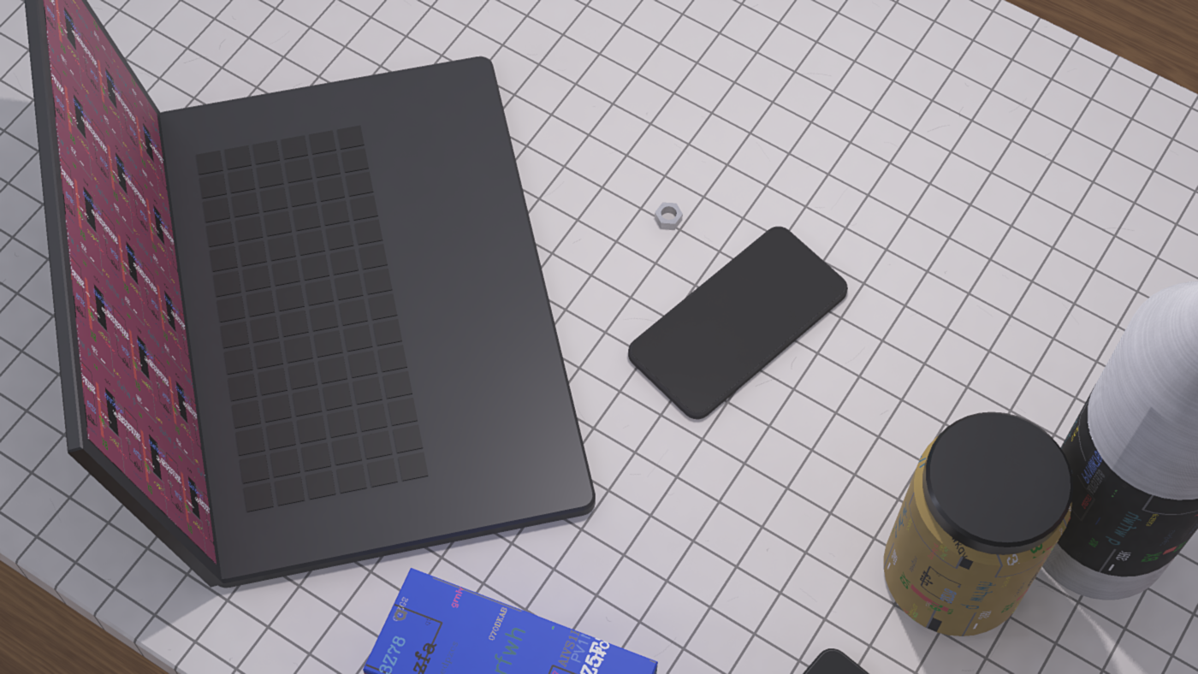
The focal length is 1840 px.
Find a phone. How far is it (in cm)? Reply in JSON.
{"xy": [737, 322], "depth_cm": 118.0}
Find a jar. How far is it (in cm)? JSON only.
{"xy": [977, 523], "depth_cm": 97.2}
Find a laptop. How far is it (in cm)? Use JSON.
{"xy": [299, 310], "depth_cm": 117.8}
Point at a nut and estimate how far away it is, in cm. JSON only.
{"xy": [671, 209], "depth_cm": 122.4}
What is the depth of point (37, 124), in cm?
99.4
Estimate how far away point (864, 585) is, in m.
1.11
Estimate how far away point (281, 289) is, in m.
1.18
